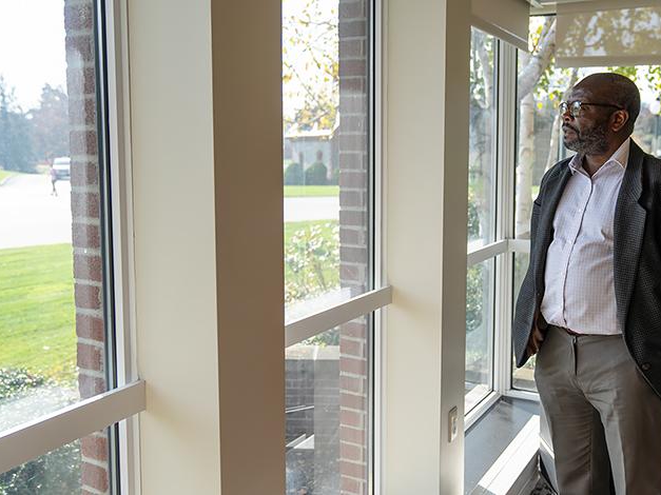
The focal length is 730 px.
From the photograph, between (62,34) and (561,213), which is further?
(561,213)

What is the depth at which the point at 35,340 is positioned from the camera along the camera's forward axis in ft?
4.80

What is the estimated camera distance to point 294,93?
2.26 meters

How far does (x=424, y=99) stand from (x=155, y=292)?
1.48 m

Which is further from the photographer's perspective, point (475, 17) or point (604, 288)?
point (475, 17)

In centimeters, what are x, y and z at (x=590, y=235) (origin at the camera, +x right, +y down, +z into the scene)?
(92, -4, 257)

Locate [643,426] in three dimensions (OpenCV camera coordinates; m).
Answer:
(1.09, 0.62, 2.54)

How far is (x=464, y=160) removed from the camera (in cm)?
297

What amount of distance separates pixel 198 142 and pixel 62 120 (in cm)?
28

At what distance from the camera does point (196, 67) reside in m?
1.51

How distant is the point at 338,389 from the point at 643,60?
2994mm

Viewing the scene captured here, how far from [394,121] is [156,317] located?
4.83 feet

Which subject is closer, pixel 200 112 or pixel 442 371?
pixel 200 112

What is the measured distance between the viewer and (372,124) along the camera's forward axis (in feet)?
9.16

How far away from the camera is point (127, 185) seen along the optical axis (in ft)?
5.36

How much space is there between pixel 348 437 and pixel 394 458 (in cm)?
37

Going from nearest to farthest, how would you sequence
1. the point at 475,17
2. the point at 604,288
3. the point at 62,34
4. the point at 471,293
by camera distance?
the point at 62,34 → the point at 604,288 → the point at 475,17 → the point at 471,293

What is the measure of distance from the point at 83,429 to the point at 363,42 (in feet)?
5.78

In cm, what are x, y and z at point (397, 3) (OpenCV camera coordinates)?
(25, -91, 274)

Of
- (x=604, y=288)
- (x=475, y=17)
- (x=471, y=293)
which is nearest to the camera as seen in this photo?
(x=604, y=288)

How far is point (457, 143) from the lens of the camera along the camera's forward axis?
286 centimetres

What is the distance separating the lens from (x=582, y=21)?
4.37 meters

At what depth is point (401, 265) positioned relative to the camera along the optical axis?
286 cm
